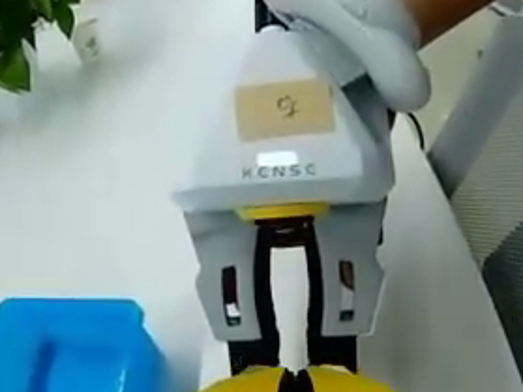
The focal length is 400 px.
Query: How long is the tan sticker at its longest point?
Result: 24 millimeters
